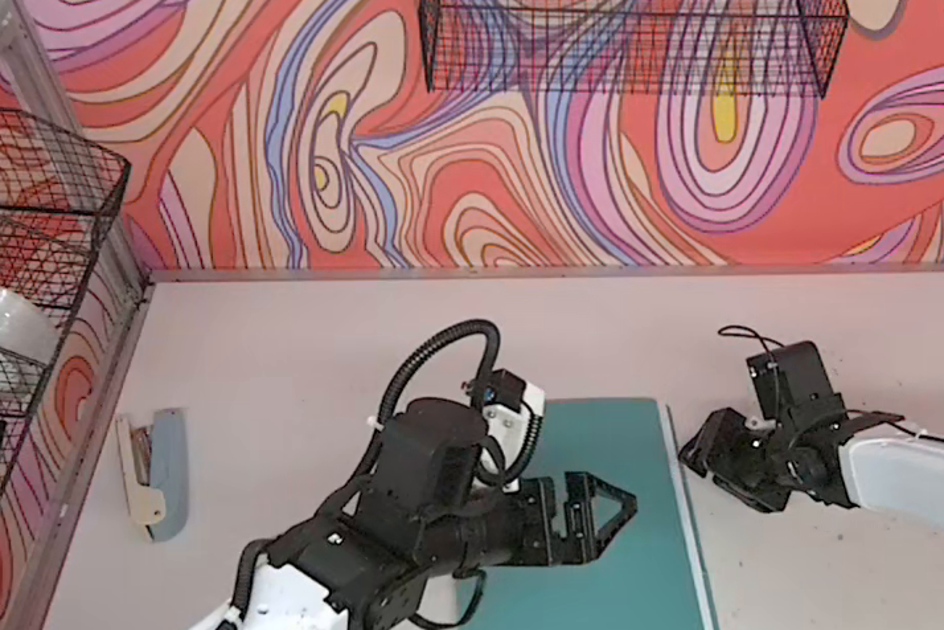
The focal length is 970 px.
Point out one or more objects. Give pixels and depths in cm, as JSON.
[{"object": "white tape roll", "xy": [8, 316], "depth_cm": 77.2}, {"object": "grey white stapler", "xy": [155, 453], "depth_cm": 102.5}]
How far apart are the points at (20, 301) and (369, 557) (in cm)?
39.4
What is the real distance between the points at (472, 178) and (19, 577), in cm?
66.0
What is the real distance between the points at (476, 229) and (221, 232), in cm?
32.1
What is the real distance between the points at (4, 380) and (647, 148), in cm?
72.3
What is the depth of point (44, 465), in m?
1.065
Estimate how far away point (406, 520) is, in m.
0.618
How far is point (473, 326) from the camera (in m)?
0.622
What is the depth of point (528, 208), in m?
1.213
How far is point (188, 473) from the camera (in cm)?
104.4
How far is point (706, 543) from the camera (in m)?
0.987
